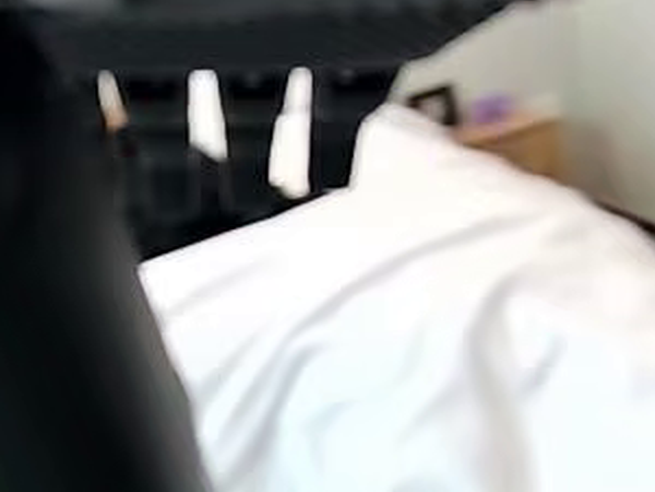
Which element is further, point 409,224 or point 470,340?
point 409,224

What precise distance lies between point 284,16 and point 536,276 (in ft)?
1.402

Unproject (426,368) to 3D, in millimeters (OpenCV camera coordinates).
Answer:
(61, 75, 427)

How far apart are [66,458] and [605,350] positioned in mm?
409

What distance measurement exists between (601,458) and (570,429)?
2.1cm

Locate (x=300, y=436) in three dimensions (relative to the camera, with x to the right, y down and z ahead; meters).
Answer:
(-0.019, 0.121, 0.431)

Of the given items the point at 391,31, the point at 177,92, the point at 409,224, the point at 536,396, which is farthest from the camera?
the point at 409,224

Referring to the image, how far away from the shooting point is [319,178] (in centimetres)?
13.5

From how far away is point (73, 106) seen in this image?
0.229 ft

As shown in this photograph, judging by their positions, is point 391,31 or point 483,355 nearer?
point 391,31

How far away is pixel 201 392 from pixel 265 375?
0.151ft

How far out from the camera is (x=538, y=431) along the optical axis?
1.372ft

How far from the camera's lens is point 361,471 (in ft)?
1.381

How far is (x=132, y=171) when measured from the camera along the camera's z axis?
117mm

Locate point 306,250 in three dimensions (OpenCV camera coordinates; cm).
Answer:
(-1.7, 0.2, 50.9)

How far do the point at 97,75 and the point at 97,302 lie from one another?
0.090 ft

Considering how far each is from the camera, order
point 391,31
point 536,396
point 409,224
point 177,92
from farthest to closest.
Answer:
point 409,224 > point 536,396 > point 177,92 > point 391,31

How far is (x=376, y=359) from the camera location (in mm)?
429

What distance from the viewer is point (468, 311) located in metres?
0.440

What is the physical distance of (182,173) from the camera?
0.398 feet

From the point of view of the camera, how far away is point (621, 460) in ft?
1.346

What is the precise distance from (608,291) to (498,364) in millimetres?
100

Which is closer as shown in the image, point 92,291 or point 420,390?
point 92,291
